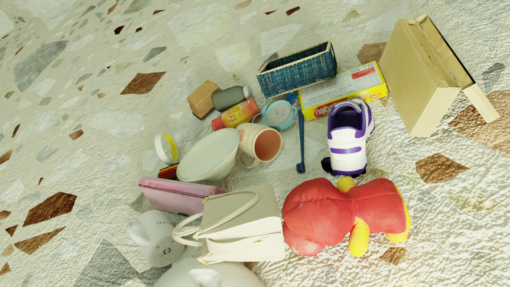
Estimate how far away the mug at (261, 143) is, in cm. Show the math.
Endpoints: (253, 123), (253, 169)
Actual size ≈ 11.0 cm
Size in the image = 169 − 123 = 46 px
Focal length ≈ 370 px
Depth = focal length × actual size ÷ size in the image = 370 × 11.0 ÷ 46 = 88.5 cm
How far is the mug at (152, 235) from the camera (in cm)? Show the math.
Endpoints: (140, 215), (173, 262)
Actual size ≈ 12.6 cm
Size in the image = √((173 − 140)² + (262 − 215)²) = 57 px
Depth = focal length × actual size ÷ size in the image = 370 × 12.6 ÷ 57 = 81.8 cm
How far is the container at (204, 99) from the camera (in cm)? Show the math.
Endpoints: (192, 112), (218, 86)
Actual size ≈ 11.0 cm
Size in the image = √((218 − 192)² + (112 − 86)²) = 37 px
Depth = focal length × actual size ÷ size in the image = 370 × 11.0 ÷ 37 = 110.0 cm
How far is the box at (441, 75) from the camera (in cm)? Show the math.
Endpoints: (413, 18), (487, 122)
Actual size ≈ 26.4 cm
Size in the image = √((487 − 413)² + (122 − 18)²) = 128 px
Depth = focal length × actual size ÷ size in the image = 370 × 26.4 ÷ 128 = 76.3 cm
